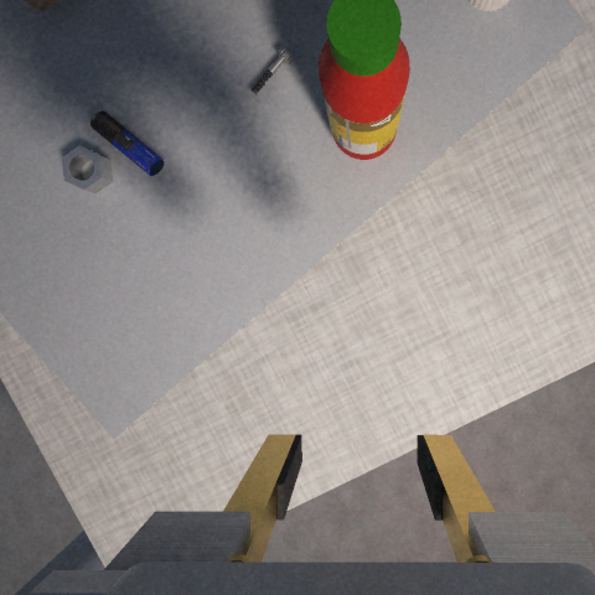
> Could you work out how far sideways the hand must move to line up with the bolt seen at (273,68) (centimeters)?
left 5.8 centimetres
> Where is the point at (429,143) vertically relative to where my hand is pointing, in the wrist camera image (centimeters)?
up 14.9 centimetres
> tool tip to the battery seen at (127,143), in tool frame
(Unit: centimeters)
left 15.4 centimetres, up 14.6 centimetres, forward 15.4 centimetres
